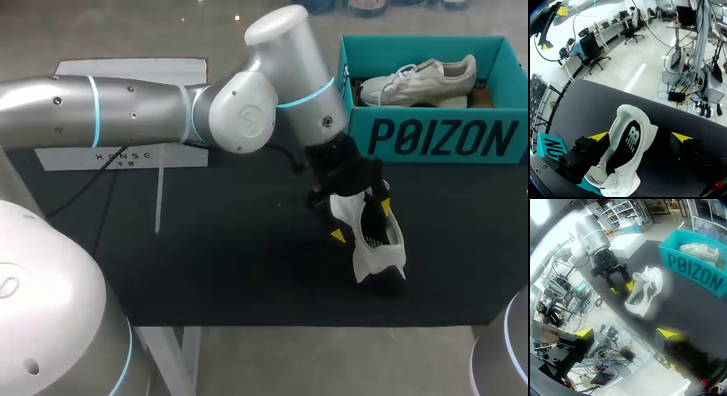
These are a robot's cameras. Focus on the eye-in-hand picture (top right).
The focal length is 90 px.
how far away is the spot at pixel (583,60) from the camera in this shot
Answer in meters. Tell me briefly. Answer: The depth of the spot at pixel (583,60) is 1.811 meters.
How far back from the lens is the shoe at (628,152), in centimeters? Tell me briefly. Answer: The shoe at (628,152) is at a depth of 18.6 centimeters.
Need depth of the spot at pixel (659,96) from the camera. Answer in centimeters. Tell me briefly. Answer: The spot at pixel (659,96) lies at roughly 98.4 centimeters from the camera.
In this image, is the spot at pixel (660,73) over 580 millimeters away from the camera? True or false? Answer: true
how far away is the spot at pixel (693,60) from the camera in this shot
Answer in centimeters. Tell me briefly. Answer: Along the camera's viewing axis, the spot at pixel (693,60) is 63.6 centimeters out.
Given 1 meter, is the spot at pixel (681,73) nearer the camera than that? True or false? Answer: true
